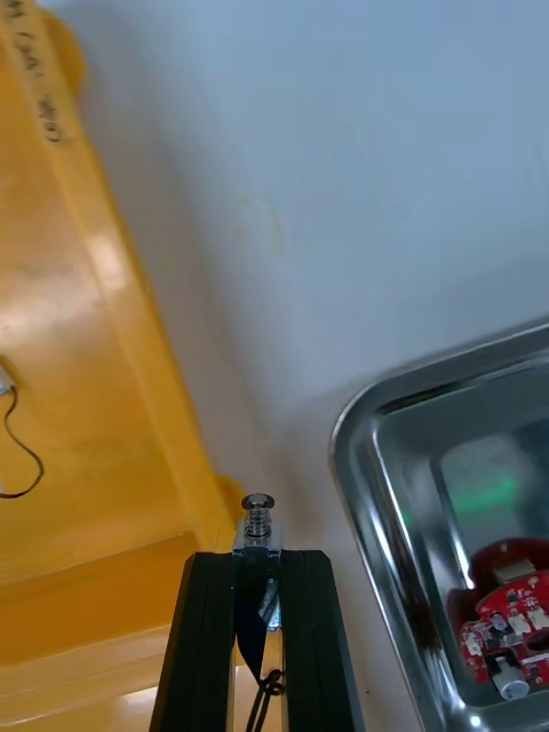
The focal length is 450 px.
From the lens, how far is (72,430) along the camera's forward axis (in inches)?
9.94

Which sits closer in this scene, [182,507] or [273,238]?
[273,238]

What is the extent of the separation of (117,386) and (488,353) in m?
0.190

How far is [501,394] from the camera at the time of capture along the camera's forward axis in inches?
9.45

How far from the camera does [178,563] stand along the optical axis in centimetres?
24.0

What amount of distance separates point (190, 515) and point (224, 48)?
21.8cm

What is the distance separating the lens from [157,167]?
22.7 cm

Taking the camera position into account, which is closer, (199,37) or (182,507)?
(199,37)

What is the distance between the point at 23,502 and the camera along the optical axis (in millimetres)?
261

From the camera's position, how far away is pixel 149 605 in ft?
0.700

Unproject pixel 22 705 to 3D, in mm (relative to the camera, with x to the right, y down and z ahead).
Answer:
(-113, 163, 208)

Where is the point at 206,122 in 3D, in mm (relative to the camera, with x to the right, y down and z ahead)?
(-28, -115, 222)

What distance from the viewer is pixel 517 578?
246 mm

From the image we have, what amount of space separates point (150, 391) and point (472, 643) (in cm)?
23.0

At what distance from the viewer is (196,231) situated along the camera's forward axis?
232 millimetres

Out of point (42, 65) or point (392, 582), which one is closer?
point (42, 65)

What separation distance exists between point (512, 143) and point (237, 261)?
14.8cm

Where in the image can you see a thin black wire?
(15,439)
